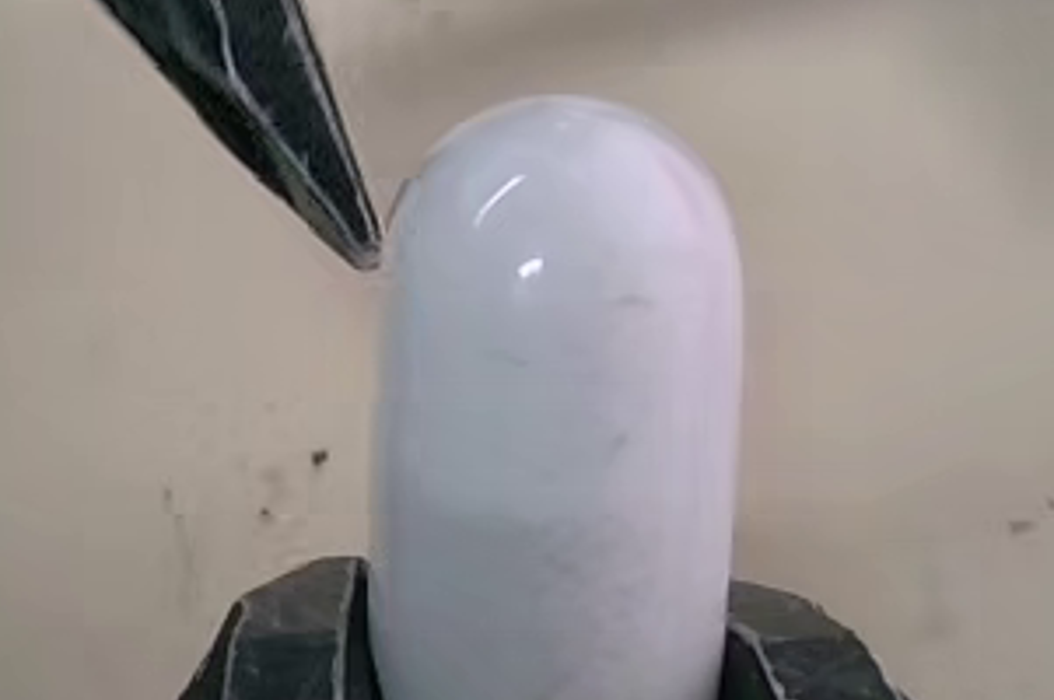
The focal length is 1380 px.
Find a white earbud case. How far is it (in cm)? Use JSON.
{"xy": [551, 516], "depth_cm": 7.2}
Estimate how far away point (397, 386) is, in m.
0.076
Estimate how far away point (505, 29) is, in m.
0.176
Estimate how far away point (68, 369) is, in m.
0.168
